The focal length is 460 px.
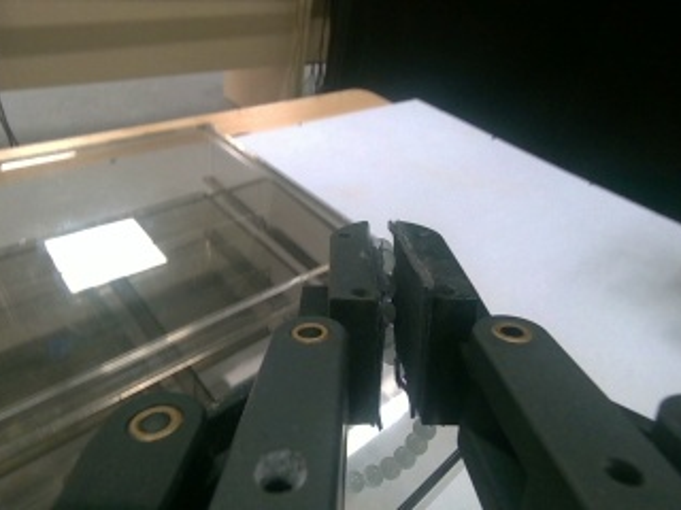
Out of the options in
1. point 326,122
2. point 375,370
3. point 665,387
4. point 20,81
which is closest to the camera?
point 375,370

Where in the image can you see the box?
[96, 307]

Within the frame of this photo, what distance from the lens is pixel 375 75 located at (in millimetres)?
1337

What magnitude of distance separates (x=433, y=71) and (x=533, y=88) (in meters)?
0.299

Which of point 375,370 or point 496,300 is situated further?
point 496,300

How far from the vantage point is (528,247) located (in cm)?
36.5

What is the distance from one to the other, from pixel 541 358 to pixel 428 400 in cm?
2.5

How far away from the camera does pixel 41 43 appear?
1224 millimetres

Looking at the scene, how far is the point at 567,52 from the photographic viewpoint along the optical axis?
33.16 inches

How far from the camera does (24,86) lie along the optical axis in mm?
1253

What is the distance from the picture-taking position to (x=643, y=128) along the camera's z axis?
2.505 ft

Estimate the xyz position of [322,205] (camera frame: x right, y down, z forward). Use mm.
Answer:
(-7, -20, 186)

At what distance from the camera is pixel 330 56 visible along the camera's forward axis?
1.487 metres

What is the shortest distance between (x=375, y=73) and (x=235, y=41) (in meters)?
0.545

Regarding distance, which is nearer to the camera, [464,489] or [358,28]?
[464,489]

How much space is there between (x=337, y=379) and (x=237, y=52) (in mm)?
1715

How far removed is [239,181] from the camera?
20.5 centimetres

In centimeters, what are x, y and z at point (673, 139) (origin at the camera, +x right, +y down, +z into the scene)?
(52.6, -18.3, 73.1)
